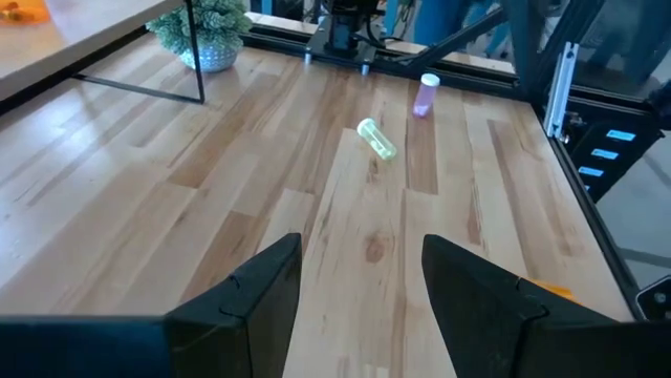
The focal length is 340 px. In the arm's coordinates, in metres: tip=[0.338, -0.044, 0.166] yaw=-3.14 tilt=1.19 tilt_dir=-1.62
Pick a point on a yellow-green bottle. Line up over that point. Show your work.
Yellow-green bottle: pixel (379, 139)
Where the gripper would land: below the image
Error right in the image ≈ 0.062 m
Error up in the image ≈ 0.313 m
Image right, in the arm's axes = (cos(yaw), sin(yaw)) = (cos(-3.14), sin(-3.14)) = (-1.000, -0.002)
Image up, in the arm's axes = (-sin(yaw), cos(yaw)) = (0.002, -1.000)
Move = error right × image right + error up × image up = 0.062 × (-1.000, -0.002) + 0.313 × (0.002, -1.000) = (-0.061, -0.313) m
Goal = tip + move = (0.338, -0.044) + (-0.061, -0.313) = (0.277, -0.357) m
Length of the move = √((-0.061)² + (-0.313)²) = 0.319 m
Lined up before moving (within 0.02 m)? 0.319 ≥ 0.02, so no
